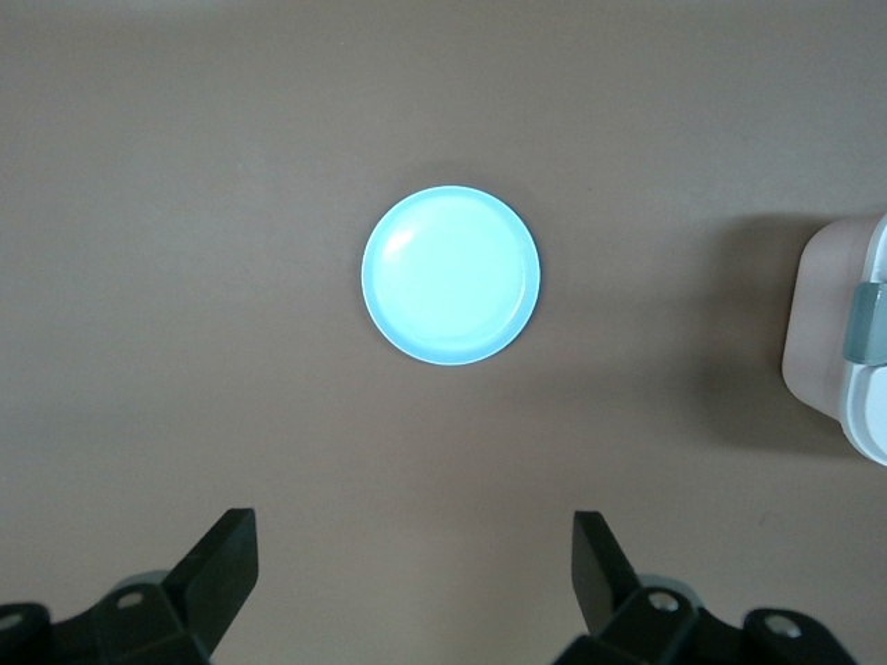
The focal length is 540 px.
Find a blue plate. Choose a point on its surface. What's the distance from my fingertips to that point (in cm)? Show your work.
Where the fingertips would meet: at (414, 541), depth ≈ 16.4 cm
Blue plate: at (451, 259), depth ≈ 57.2 cm
Ahead = object depth − fingertip depth = 57.2 − 16.4 = 40.8 cm
Right of the fingertips ≈ 1.4 cm
Down from the fingertips ≈ -14.6 cm
Total distance = √(ahead² + right² + down²) = √(40.8² + 1.4² + (-14.6)²) = 43.4 cm
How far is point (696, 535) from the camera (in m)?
0.614
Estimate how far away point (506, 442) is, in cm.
60.4
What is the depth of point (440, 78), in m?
0.550
